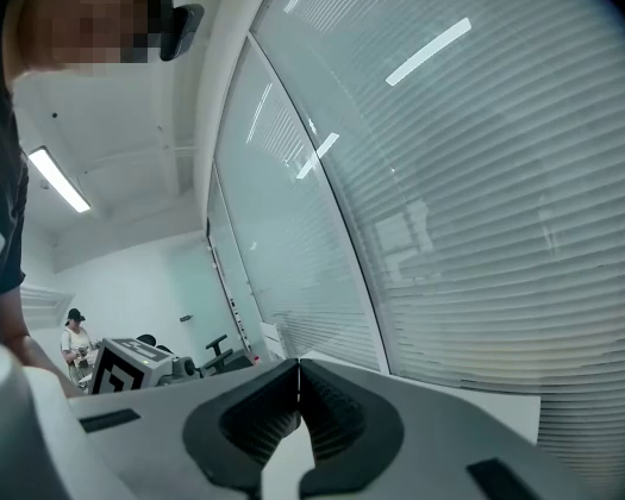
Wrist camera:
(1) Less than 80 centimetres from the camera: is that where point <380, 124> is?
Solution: Yes.
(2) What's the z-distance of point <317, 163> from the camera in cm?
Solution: About 49.5 centimetres from the camera.
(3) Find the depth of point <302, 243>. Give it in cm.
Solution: About 64.1 centimetres.
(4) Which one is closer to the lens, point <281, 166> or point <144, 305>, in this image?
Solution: Point <281, 166> is closer to the camera.
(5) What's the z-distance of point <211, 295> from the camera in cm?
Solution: Roughly 269.8 centimetres.
